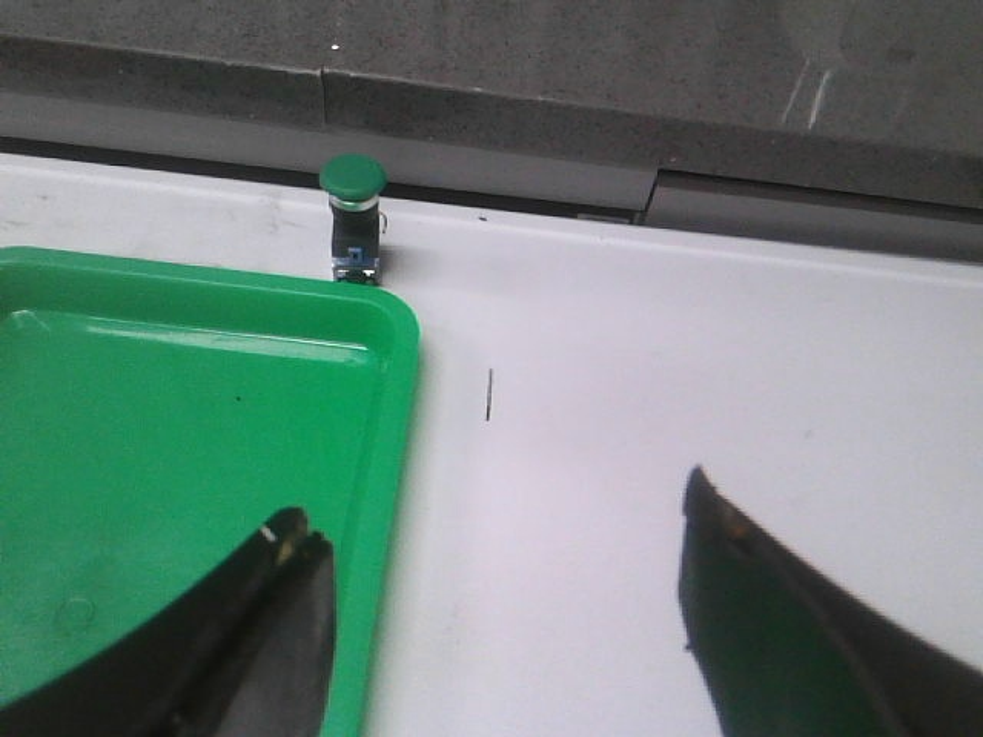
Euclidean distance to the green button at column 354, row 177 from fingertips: 14.0 inches
